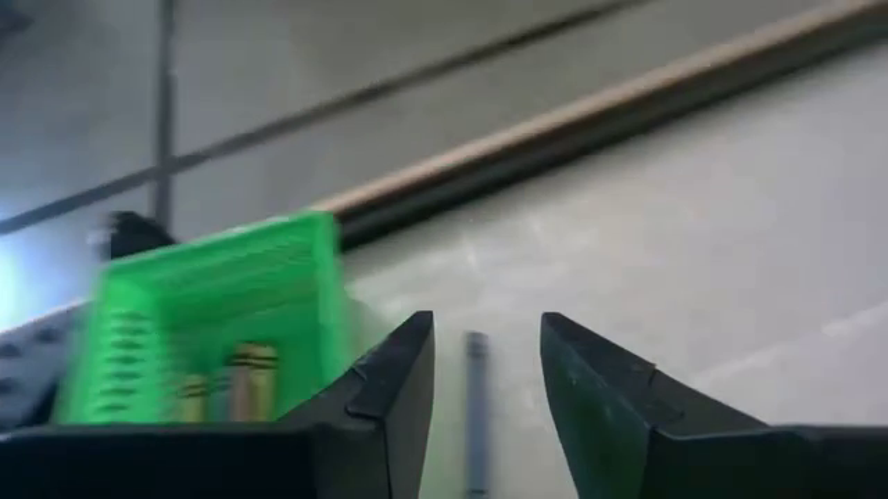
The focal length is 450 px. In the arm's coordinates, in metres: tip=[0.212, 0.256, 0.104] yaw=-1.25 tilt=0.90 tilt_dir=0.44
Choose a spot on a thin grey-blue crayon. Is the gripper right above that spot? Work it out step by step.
Thin grey-blue crayon: pixel (476, 395)
Going straight down, the gripper lands at: (508, 418)
Gap right in the image: about -0.014 m
Gap up in the image: about 0.011 m
Image right, in the arm's axes = (cos(yaw), sin(yaw)) = (cos(-1.25), sin(-1.25)) = (0.315, -0.949)
Image up, in the arm's axes = (-sin(yaw), cos(yaw)) = (0.949, 0.315)
Move = gap right * image right + gap up * image up = -0.014 * (0.315, -0.949) + 0.011 * (0.949, 0.315) = (0.006, 0.017) m
New position = tip + move = (0.212, 0.256) + (0.006, 0.017) = (0.218, 0.273) m
Length of the move = sqrt(0.006^2 + 0.017^2) = 0.018 m
Lined up (within 0.02 m)? 0.018 < 0.02, so yes
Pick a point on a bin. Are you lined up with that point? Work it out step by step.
Bin: pixel (208, 333)
Going straight down, the gripper lands at: (508, 418)
Gap right in the image: about -0.158 m
Gap up in the image: about 0.048 m
Image right, in the arm's axes = (cos(yaw), sin(yaw)) = (cos(-1.25), sin(-1.25)) = (0.315, -0.949)
Image up, in the arm's axes = (-sin(yaw), cos(yaw)) = (0.949, 0.315)
Move = gap right * image right + gap up * image up = -0.158 * (0.315, -0.949) + 0.048 * (0.949, 0.315) = (-0.004, 0.165) m
New position = tip + move = (0.212, 0.256) + (-0.004, 0.165) = (0.208, 0.421) m
Length of the move = sqrt((-0.004)^2 + 0.165^2) = 0.165 m
Lined up (within 0.02 m)? 0.165 >= 0.02, so no
